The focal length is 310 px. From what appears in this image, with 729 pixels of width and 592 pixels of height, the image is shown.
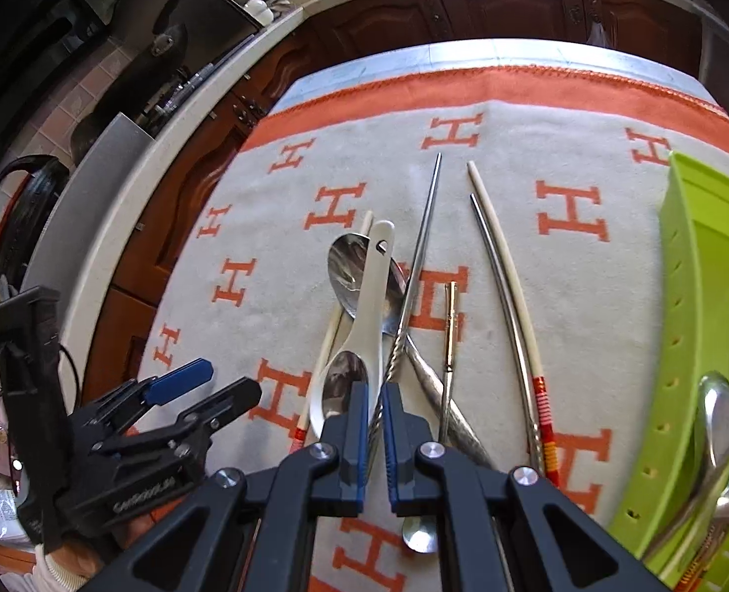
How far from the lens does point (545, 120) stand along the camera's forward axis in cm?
18.6

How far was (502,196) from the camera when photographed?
17.7 cm

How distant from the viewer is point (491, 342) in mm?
146

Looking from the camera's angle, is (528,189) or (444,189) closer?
(528,189)

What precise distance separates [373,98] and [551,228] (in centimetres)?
24.8

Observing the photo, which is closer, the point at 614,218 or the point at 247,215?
the point at 614,218

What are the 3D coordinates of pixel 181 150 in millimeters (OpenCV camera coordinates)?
(-293, -237, 383)

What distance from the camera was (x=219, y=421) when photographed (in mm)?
137

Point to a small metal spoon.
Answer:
[345,382]

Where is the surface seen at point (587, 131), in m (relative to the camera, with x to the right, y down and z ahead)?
(0.175, -0.134, 0.166)

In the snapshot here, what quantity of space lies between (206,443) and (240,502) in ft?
0.264

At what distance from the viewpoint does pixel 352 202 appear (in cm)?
22.9

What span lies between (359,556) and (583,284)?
0.196 m

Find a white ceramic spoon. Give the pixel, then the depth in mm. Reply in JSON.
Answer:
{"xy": [367, 297], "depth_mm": 161}

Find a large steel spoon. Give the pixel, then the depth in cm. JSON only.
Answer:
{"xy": [353, 268], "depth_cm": 17.4}

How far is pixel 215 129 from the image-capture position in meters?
0.434

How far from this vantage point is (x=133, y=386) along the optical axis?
0.552 ft

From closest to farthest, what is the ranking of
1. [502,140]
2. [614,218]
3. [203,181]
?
1. [614,218]
2. [502,140]
3. [203,181]

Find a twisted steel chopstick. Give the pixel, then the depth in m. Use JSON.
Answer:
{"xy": [422, 253], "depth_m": 0.181}

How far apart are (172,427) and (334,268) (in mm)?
127

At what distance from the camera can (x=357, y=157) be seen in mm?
251

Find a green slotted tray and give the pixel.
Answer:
(690, 317)
